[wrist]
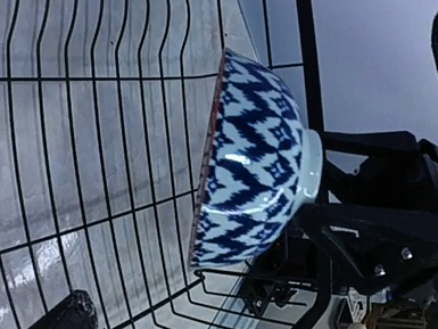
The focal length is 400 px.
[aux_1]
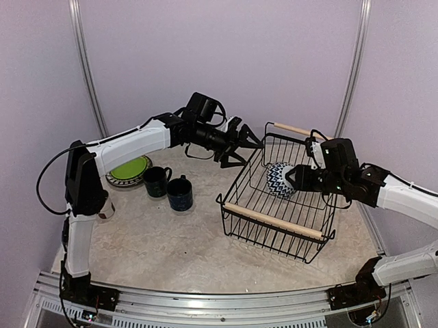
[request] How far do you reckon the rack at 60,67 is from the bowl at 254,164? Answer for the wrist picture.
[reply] 8.7 inches
